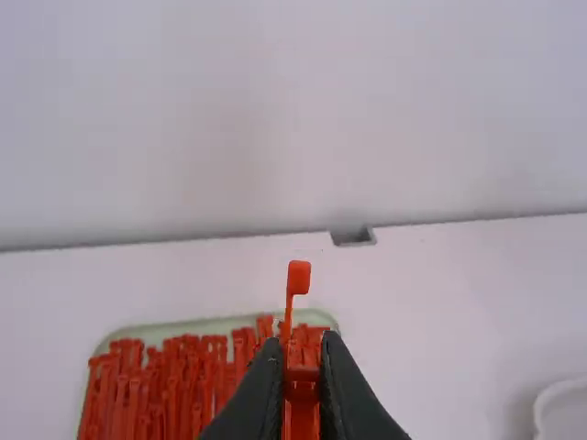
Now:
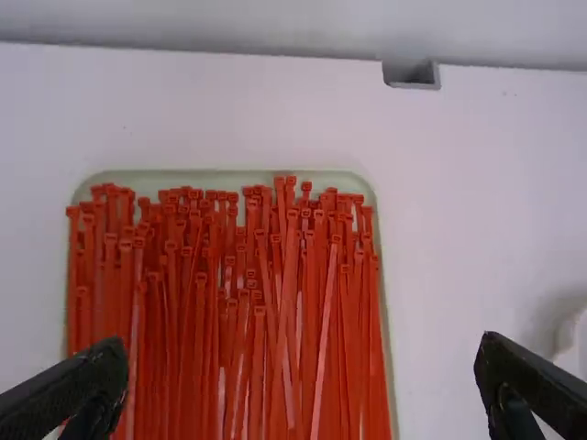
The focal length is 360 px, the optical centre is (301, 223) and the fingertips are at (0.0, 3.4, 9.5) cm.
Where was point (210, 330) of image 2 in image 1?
out of view
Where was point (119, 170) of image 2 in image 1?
[133, 326]
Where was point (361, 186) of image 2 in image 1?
[327, 320]
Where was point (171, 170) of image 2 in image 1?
[173, 321]
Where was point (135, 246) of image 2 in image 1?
[142, 385]
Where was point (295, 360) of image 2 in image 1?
out of view
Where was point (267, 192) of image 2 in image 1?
[251, 332]
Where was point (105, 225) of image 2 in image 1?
[118, 371]
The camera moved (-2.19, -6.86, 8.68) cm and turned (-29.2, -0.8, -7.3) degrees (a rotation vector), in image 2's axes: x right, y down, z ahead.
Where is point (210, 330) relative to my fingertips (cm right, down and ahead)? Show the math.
Same point in image 1: out of view, so can't triangulate
Depth by eye ≈ 28.6 cm
Right of the camera = (x - centre x) * depth / focal length = (210 - 301) * 28.6 / 360 = -7.2 cm
Down from the camera = (y - centre y) * depth / focal length = (330 - 223) * 28.6 / 360 = 8.5 cm
Offset = (right, down, depth) - fingertips = (-7.2, 8.5, 28.6) - (0.0, 3.4, 9.5) = (-7.2, 5.1, 19.1) cm
Would closing now pinch that exact spot? no
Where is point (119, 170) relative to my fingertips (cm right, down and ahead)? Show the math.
Same point in image 1: (133, 326)
Lens distortion: small
Without the rotation = (133, 326) rotated by (29.2, 0.8, 7.3) degrees = (139, 117)
Parallax in y = 117 - 170 = -53 px
Pixels from centre = 117 - 223 = -106 px
Depth = (focal length * move down - pixels from centre * move ahead) / parallax = (360 * (-6.86) - (-106) * 8.68) / (-53) = (-2469.6 - (-920.08)) / (-53) = -1549.52 / (-53) = 29.2 cm
Right of the camera = (x - centre x) * depth / focal length = (119 - 301) * 29.2 / 360 = -14.8 cm
Down from the camera = (y - centre y) * depth / focal length = (170 - 223) * 29.2 / 360 = -4.3 cm
Offset = (right, down, depth) - fingertips = (-14.8, -4.3, 29.2) - (0.0, 3.4, 9.5) = (-14.8, -7.7, 19.7) cm
Would closing now pinch that exact spot? no
